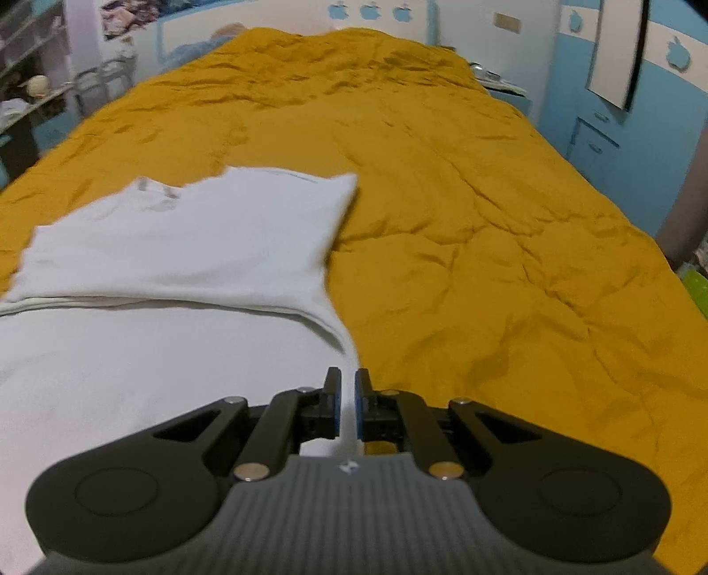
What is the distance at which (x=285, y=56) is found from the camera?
104.8 cm

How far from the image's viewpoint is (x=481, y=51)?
4.591 feet

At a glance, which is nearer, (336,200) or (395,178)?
(336,200)

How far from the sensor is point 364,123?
55.7cm

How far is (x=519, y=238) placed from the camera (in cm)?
32.5

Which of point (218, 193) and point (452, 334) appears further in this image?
point (218, 193)

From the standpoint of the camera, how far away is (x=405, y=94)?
0.756 metres

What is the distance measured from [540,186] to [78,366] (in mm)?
582

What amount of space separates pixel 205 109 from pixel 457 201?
79.3cm

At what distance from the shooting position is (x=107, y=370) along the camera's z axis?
0.644ft

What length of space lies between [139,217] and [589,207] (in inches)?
24.80

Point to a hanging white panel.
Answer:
[615, 53]

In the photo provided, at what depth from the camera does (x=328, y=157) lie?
1.470 feet

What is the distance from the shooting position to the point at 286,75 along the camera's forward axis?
989 millimetres

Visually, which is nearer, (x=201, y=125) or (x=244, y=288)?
(x=244, y=288)

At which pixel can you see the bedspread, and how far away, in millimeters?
(487, 221), 348 millimeters

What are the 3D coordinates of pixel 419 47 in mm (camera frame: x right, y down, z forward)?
(294, -1060, 1088)

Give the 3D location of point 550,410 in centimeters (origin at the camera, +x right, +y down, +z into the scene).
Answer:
(13.0, 7.2, 17.9)

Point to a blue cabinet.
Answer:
(598, 142)

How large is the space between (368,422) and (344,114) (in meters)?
0.651
